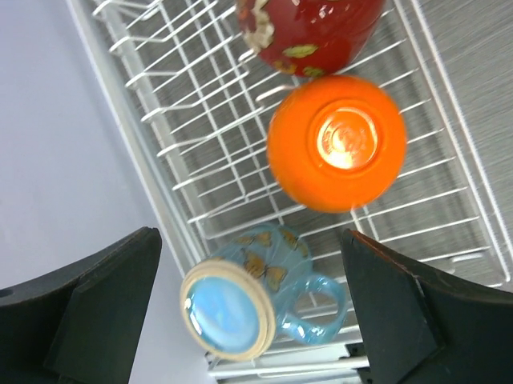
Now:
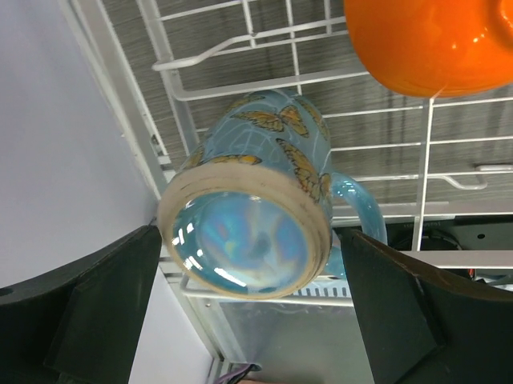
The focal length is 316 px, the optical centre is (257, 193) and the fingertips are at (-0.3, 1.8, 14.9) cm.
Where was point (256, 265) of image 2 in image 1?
[227, 332]
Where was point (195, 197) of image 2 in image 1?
[194, 281]
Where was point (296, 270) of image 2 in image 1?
[252, 338]
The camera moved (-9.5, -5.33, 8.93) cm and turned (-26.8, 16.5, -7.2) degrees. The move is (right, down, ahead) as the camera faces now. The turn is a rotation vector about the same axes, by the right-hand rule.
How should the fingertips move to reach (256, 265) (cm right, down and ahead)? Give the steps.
Same point in image 1: (227, 332)
Lens distortion: small
Without the rotation = (227, 332) rotated by (26.8, -16.5, 7.2) degrees = (127, 169)
Disparity in x = 127 - 256 = -129 px
Pixels from centre = 127 - 257 = -130 px
Depth = (focal length * move right - pixels from centre * move ahead) / disparity = (316 * (-9.5) - (-130) * 8.93) / (-129) = (-3002 - (-1160.9)) / (-129) = -1841.1 / (-129) = 14.3 cm
Right of the camera = (x - centre x) * depth / focal length = (256 - 257) * 14.3 / 316 = 0.0 cm
Down from the camera = (y - centre y) * depth / focal length = (265 - 193) * 14.3 / 316 = 3.3 cm
From the fingertips = (right, down, depth) - fingertips = (0.0, 3.3, 14.3) - (-0.3, 1.8, 14.9) = (0.3, 1.5, -0.6) cm
Between the fingers? yes
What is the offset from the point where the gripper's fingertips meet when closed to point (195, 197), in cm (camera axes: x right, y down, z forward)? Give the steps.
Same point in image 1: (194, 281)
Lens distortion: small
Without the rotation = (194, 281) rotated by (26.8, -16.5, 7.2) degrees = (89, 115)
Disparity in x = 89 - 195 = -106 px
Pixels from centre = 89 - 257 = -168 px
Depth = (focal length * move right - pixels from centre * move ahead) / disparity = (316 * (-9.5) - (-168) * 8.93) / (-106) = (-3002 - (-1500.24)) / (-106) = -1501.76 / (-106) = 14.2 cm
Right of the camera = (x - centre x) * depth / focal length = (195 - 257) * 14.2 / 316 = -2.8 cm
Down from the camera = (y - centre y) * depth / focal length = (197 - 193) * 14.2 / 316 = 0.2 cm
From the fingertips = (right, down, depth) - fingertips = (-2.8, 0.2, 14.2) - (-0.3, 1.8, 14.9) = (-2.5, -1.6, -0.7) cm
Between the fingers? maybe
